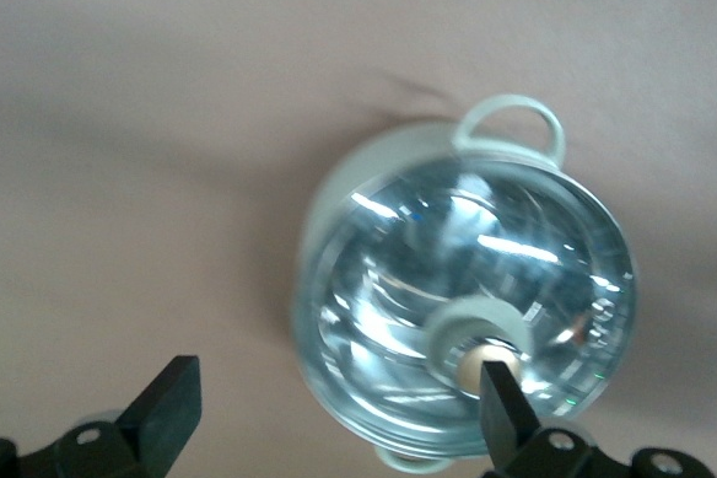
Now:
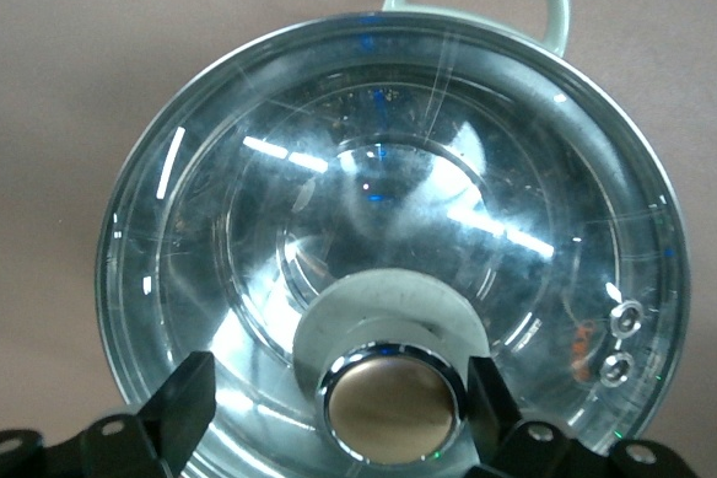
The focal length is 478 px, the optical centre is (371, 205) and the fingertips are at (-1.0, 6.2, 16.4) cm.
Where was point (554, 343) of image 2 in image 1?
[556, 324]
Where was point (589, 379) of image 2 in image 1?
[581, 343]
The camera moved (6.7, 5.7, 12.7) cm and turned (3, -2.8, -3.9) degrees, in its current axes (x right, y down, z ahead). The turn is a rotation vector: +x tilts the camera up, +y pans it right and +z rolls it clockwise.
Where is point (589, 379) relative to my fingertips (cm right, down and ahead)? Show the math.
Match in image 1: (581, 343)
Lens distortion: small
With the camera's turn undone = (581, 343) rotated by (-3, 2.8, 3.9) degrees = (602, 390)
Disparity in x = 602 - 589 = 13 px
Pixels from centre = 602 - 371 = 231 px
Depth = (focal length * move right - pixels from centre * move ahead) / disparity = (478 * 6.7 - 231 * 12.7) / 13 = (3202.6 - 2933.7) / 13 = 268.9 / 13 = 20.7 cm
Right of the camera = (x - centre x) * depth / focal length = (589 - 371) * 20.7 / 478 = 9.4 cm
Down from the camera = (y - centre y) * depth / focal length = (379 - 205) * 20.7 / 478 = 7.5 cm
Offset = (right, down, depth) - fingertips = (9.4, 7.5, 20.7) - (-1.0, 6.2, 16.4) = (10.4, 1.3, 4.3) cm
Between the fingers? no
